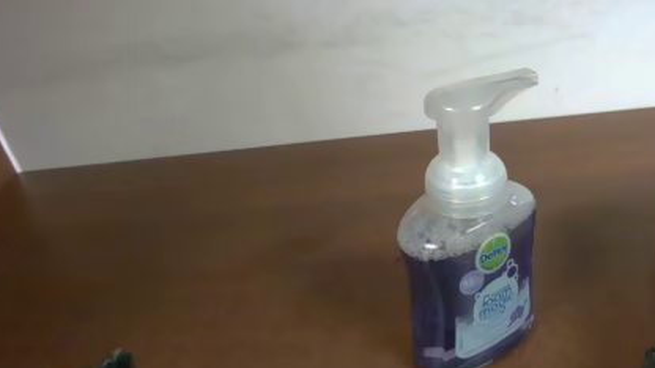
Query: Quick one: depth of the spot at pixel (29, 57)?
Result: about 66.6 cm
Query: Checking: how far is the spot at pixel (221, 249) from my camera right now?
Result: about 47.3 cm
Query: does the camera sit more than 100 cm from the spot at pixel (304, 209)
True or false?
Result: false
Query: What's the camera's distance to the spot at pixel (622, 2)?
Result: about 51.5 cm
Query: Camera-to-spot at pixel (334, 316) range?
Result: about 36.2 cm
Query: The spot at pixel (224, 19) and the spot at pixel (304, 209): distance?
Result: about 24.9 cm
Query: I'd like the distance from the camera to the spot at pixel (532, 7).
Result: about 53.4 cm
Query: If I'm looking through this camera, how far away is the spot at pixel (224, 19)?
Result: about 60.1 cm
